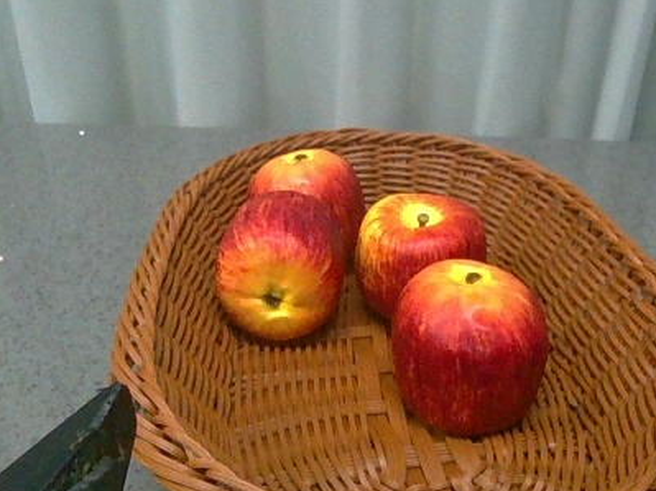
**how much further forward from the jaw tips to the red-and-yellow apple at x=469, y=329
Give it in cm.**
13.2cm.

**how much further forward from the jaw tips to the red-yellow streaked apple at x=411, y=230
Give it in cm.**
21.5cm.

**Is it a move to the right to line the TCP up with the red-yellow streaked apple at x=411, y=230? True or false?**
True.

